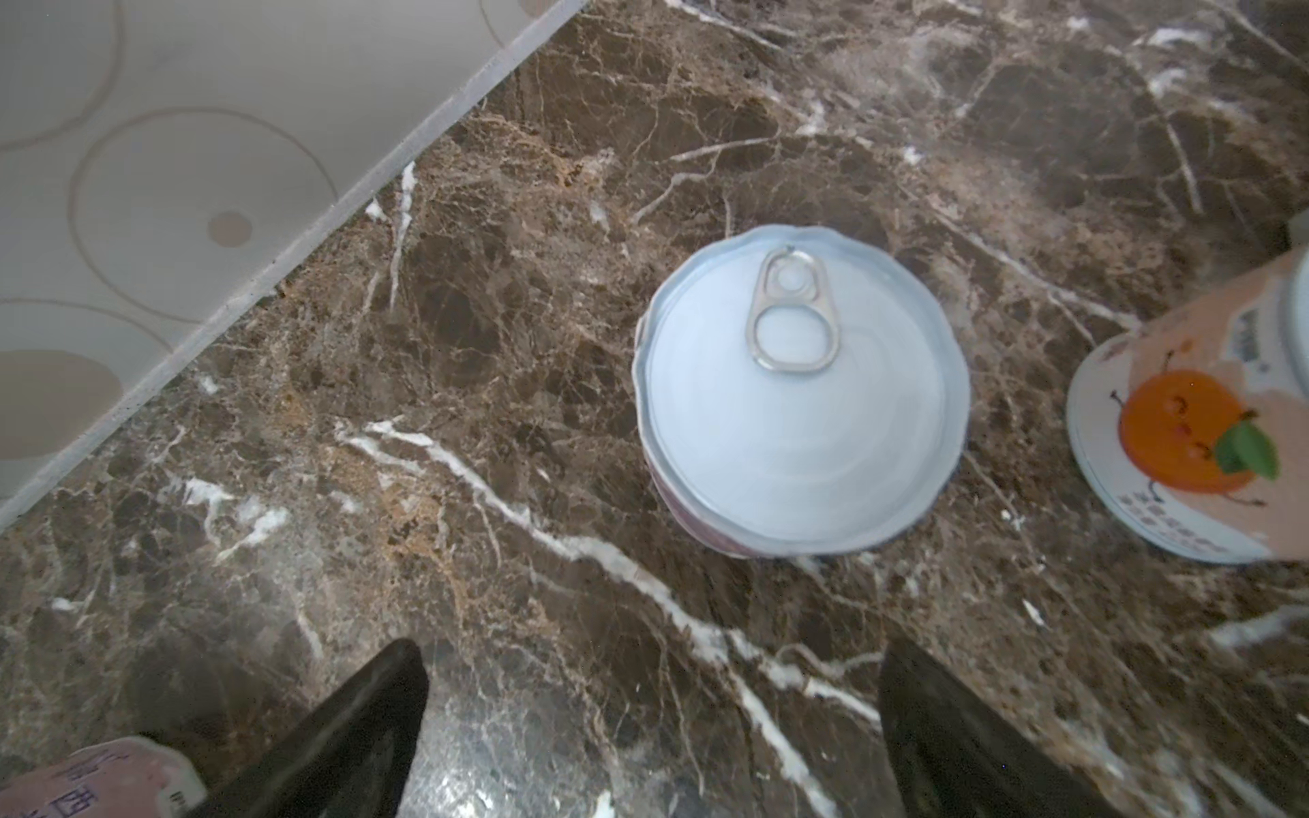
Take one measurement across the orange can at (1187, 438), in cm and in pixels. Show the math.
True size ≈ 7.1 cm
Endpoints: (1187, 304), (1187, 556)
Apparent size = 556 − 304 = 252 px
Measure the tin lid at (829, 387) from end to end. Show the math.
True size ≈ 7.3 cm
Endpoints: (637, 399), (967, 379)
Apparent size = √((967 − 637)² + (399 − 379)²) = 331 px
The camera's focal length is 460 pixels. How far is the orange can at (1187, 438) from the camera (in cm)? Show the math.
Distance from the camera = focal length × true size / apparent size = 460 × 7.1 / 252 = 13.0 cm
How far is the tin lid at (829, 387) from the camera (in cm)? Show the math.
Distance from the camera = focal length × true size / apparent size = 460 × 7.3 / 331 = 10.1 cm
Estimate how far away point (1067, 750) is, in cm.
13.2
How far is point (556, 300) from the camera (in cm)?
18.4
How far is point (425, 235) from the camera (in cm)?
19.7
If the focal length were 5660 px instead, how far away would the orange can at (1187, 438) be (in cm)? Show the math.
Distance from the camera = focal length × true size / apparent size = 5660 × 7.1 / 252 = 159.5 cm
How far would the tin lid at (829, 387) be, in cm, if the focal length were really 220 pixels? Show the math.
Distance from the camera = focal length × true size / apparent size = 220 × 7.3 / 331 = 4.9 cm
